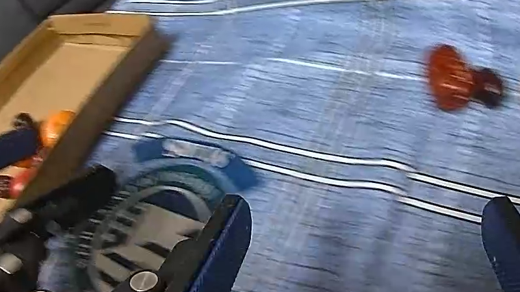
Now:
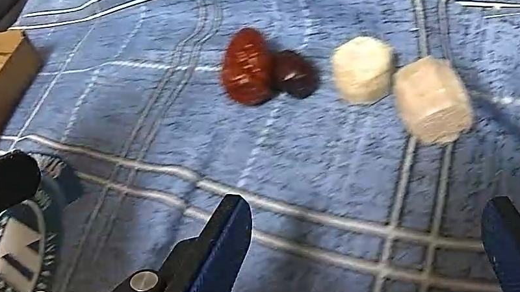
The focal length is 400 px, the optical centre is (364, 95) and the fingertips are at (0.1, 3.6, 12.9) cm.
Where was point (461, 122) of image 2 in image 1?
out of view
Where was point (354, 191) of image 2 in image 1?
out of view
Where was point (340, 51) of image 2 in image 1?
out of view
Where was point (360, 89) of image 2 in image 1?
out of view
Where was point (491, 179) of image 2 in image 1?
out of view
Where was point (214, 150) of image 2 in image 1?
[424, 148]
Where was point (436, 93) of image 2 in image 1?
out of view
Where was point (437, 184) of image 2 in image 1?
out of view
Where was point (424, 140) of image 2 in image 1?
out of view
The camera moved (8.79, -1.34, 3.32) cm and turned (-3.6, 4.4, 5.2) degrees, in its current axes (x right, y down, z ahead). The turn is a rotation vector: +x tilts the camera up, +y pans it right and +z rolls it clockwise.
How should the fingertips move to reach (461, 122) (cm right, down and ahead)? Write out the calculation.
In image 1: out of view, so can't triangulate
Estimated depth ≈ 15.0 cm
Right of the camera = (x - centre x) × depth / focal length = (461 - 364) × 15.0 / 400 = 3.6 cm
Down from the camera = (y - centre y) × depth / focal length = (122 - 95) × 15.0 / 400 = 1.0 cm
Offset = (right, down, depth) - fingertips = (3.6, 1.0, 15.0) - (0.1, 3.6, 12.9) = (3.5, -2.6, 2.1) cm
Between the fingers? no
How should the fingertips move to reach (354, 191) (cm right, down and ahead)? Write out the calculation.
In image 1: out of view, so can't triangulate
Estimated depth ≈ 15.5 cm
Right of the camera = (x - centre x) × depth / focal length = (354 - 364) × 15.5 / 400 = -0.4 cm
Down from the camera = (y - centre y) × depth / focal length = (191 - 95) × 15.5 / 400 = 3.7 cm
Offset = (right, down, depth) - fingertips = (-0.4, 3.7, 15.5) - (0.1, 3.6, 12.9) = (-0.5, 0.1, 2.6) cm
Between the fingers? no
